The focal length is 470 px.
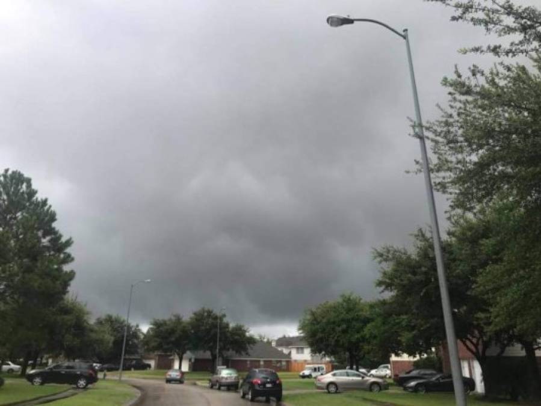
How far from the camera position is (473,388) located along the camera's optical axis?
33.4 metres

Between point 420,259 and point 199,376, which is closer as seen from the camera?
point 420,259

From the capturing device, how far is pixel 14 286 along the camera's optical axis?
89.7 feet

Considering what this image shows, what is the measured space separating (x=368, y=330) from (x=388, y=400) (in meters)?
15.3

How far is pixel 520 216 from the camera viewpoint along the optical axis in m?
11.1

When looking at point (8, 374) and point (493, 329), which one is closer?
point (493, 329)

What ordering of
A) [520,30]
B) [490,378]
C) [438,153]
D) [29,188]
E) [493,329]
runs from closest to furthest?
[520,30] → [438,153] → [493,329] → [490,378] → [29,188]

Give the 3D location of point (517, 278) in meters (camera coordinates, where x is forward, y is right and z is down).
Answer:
(14.12, 7.37, 2.26)

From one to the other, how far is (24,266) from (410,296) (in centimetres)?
2219

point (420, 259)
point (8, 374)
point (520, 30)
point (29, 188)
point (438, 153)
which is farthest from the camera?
point (8, 374)

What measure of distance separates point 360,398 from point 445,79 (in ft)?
65.5

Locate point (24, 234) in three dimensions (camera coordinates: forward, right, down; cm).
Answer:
(2964, -1543, 200)

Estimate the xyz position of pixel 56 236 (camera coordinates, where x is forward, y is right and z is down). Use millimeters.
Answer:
(36562, -16566, 2559)

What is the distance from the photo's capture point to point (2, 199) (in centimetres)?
3397

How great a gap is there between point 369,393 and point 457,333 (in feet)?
23.3

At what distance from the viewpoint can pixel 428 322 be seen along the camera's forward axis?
2456cm

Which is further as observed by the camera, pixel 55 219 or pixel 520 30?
pixel 55 219

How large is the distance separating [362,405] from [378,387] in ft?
40.8

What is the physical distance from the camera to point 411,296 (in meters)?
24.6

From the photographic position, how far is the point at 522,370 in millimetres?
28250

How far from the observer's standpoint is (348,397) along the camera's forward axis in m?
25.4

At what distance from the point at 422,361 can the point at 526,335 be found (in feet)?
130

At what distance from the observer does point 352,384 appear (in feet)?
107
